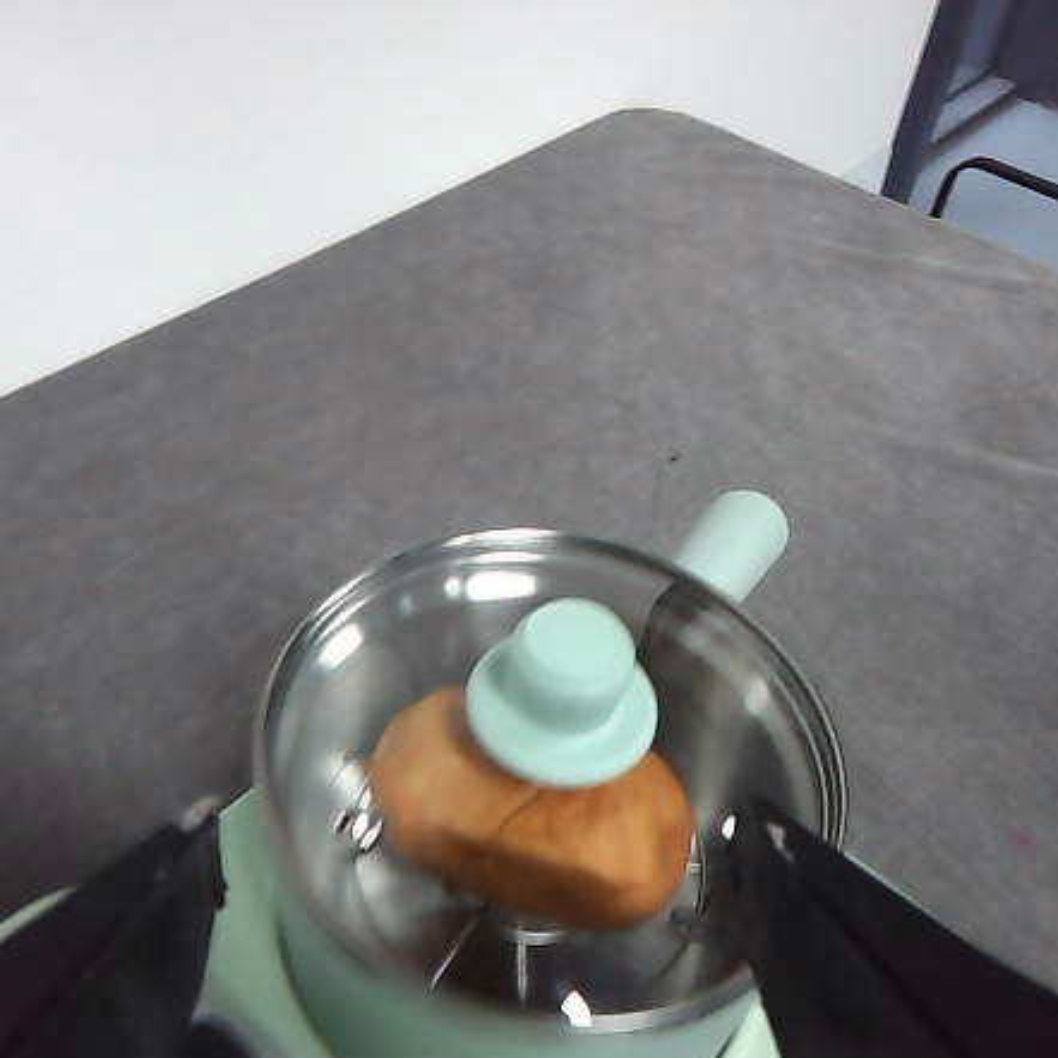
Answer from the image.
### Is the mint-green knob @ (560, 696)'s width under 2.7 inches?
Yes

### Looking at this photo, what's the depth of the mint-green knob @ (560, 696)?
~0.266 meters

